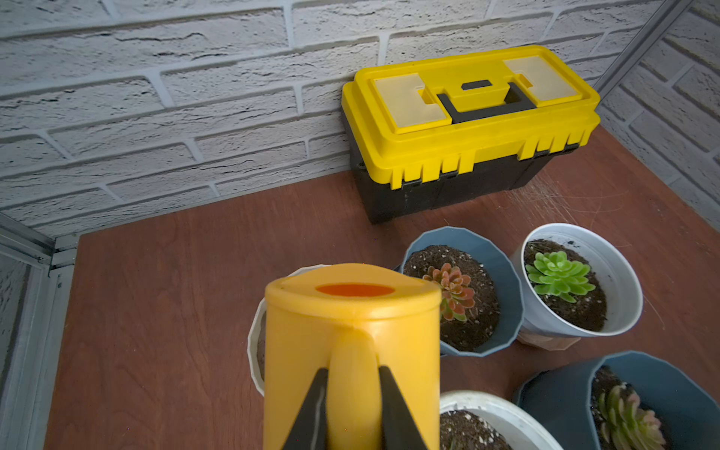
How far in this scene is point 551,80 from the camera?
0.373m

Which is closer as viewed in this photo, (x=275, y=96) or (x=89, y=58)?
(x=89, y=58)

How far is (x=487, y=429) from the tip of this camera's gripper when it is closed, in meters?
0.231

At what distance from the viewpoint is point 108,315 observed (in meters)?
0.373

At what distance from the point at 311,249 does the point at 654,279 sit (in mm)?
594

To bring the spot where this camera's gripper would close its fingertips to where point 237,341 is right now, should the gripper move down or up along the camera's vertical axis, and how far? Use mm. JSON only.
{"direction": "down", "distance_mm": 97}

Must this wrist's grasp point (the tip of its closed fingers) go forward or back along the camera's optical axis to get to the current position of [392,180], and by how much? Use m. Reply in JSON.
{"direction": "forward", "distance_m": 0.238}

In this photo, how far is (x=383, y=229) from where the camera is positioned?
1.503 feet

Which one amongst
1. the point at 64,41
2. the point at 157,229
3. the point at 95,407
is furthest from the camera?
the point at 157,229

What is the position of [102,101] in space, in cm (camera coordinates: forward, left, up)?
(31.2, 31.1, 15.1)

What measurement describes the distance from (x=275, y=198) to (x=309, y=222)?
0.085 m

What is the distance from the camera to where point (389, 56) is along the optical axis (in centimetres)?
39.6

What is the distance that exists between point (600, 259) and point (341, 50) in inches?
17.33

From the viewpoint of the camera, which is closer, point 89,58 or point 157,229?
point 89,58

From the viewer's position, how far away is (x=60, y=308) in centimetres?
38.7

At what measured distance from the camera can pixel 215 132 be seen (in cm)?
39.6

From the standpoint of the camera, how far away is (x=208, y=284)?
40.2cm

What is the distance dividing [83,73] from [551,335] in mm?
625

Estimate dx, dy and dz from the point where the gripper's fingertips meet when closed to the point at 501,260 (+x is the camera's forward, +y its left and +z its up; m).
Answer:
(0.211, -0.178, 0.018)

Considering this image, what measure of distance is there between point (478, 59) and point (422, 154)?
200mm

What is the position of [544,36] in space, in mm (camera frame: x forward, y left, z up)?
(462, -348, 336)

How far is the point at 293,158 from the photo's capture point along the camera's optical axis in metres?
0.493

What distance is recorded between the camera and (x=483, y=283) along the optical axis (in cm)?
32.0

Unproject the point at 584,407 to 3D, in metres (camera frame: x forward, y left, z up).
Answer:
(0.234, -0.214, -0.152)

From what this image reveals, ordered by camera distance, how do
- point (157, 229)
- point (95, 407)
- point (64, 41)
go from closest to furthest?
point (64, 41), point (95, 407), point (157, 229)

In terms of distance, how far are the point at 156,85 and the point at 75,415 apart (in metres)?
0.402
